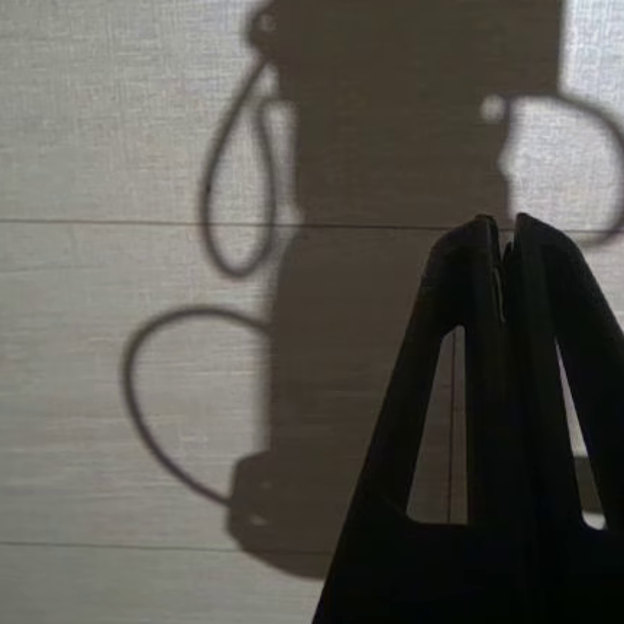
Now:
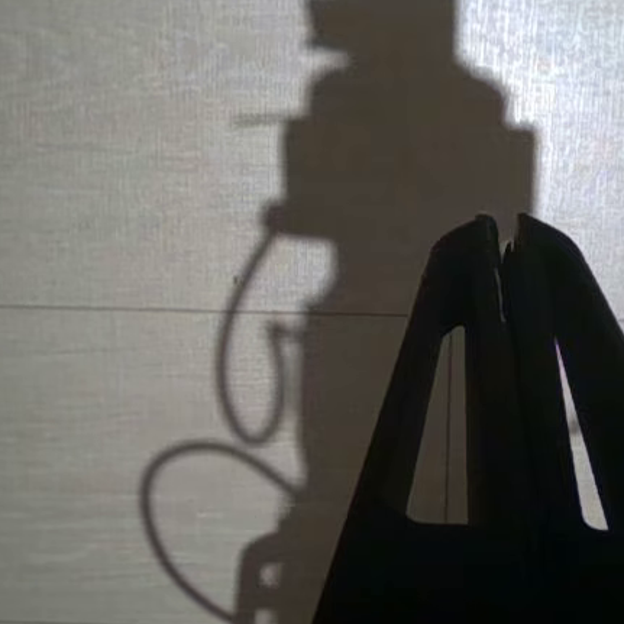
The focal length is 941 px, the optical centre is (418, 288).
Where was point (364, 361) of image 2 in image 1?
[359, 278]
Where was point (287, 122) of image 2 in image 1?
[262, 5]
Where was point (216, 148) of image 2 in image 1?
[178, 36]
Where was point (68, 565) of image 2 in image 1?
[48, 488]
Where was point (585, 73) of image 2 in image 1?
out of view
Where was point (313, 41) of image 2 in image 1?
out of view
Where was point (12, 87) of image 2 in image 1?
out of view
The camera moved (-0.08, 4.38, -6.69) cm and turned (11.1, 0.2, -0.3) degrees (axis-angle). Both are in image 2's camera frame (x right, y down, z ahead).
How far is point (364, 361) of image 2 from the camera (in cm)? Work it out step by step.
Same point in image 1: (359, 278)
Lens distortion: small
With the camera's turn undone = (359, 278) rotated by (-11.1, -0.2, 0.3) degrees = (354, 462)
Disparity in y = 462 − 361 = 101 px
Pixels from centre = 462 − 288 = 174 px
Depth = (focal length × move down − pixels from centre × move ahead) / disparity = (941 × 4.38 − 174 × (-6.69)) / 101 = (4121.58 − (-1164.06)) / 101 = 5285.64 / 101 = 52.3 cm
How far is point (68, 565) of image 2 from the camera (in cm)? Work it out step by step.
Same point in image 1: (48, 488)
Lens distortion: small
With the camera's turn undone = (48, 488) rotated by (-11.1, -0.2, 0.3) degrees = (19, 688)
Disparity in y = 688 − 565 = 123 px
Pixels from centre = 688 − 288 = 400 px
Depth = (focal length × move down − pixels from centre × move ahead) / disparity = (941 × 4.38 − 400 × (-6.69)) / 123 = (4121.58 − (-2676)) / 123 = 6797.58 / 123 = 55.3 cm
